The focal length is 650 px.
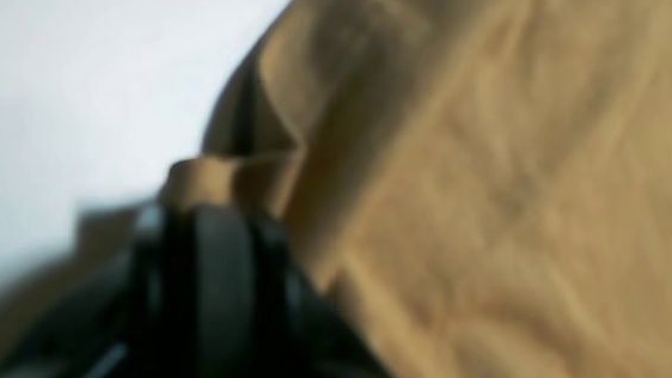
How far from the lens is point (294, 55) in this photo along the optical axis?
0.154 meters

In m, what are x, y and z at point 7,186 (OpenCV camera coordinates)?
(-0.058, -0.001, 0.109)

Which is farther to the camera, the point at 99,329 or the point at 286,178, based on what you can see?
the point at 286,178

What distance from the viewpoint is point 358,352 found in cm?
8.7

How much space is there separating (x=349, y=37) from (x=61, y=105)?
73 mm

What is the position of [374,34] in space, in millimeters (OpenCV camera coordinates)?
(8, -36, 168)

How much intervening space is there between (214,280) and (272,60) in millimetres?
67

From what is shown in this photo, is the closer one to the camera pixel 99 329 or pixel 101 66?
pixel 99 329

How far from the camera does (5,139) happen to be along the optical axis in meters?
0.110

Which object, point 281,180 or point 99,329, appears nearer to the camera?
point 99,329

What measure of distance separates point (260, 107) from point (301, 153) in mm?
14

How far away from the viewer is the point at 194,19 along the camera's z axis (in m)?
0.141

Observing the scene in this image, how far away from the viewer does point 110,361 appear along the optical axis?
79 millimetres

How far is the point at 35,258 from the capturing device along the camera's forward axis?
0.361 ft

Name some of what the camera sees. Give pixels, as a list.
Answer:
- t-shirt [612, 211]

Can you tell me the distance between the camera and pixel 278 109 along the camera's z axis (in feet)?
0.480

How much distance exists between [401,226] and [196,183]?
55 mm

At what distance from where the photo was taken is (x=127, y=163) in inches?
4.92
